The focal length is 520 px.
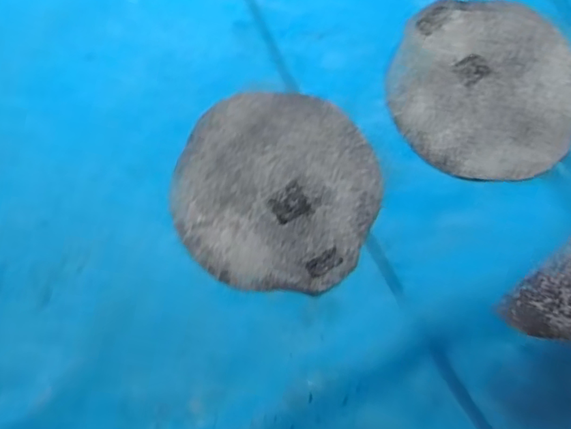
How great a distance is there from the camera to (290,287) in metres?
0.363

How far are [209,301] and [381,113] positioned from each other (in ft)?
0.625

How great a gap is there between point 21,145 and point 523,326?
13.94 inches

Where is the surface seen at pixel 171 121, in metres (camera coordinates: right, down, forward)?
(-0.085, -0.070, 0.384)

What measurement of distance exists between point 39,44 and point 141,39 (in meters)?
0.077

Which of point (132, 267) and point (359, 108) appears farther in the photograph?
point (359, 108)

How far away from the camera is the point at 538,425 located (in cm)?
35.8

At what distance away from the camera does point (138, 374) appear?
0.344m

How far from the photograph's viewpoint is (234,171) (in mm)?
377

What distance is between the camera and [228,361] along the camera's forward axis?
348 millimetres

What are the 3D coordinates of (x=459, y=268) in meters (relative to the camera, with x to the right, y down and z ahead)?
(0.122, 0.038, 0.375)

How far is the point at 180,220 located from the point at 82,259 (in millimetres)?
74

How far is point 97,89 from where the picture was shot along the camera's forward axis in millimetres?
383

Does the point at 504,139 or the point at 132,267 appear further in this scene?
the point at 504,139

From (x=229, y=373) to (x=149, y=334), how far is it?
0.061m

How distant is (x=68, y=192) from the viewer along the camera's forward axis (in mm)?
367

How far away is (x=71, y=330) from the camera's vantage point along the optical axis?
0.348 meters

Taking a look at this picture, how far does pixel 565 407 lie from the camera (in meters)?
0.358

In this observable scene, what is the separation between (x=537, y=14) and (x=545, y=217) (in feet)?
0.570

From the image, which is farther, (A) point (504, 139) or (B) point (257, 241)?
(A) point (504, 139)

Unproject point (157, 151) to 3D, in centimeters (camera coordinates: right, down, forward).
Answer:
(-9.5, -4.6, 37.8)
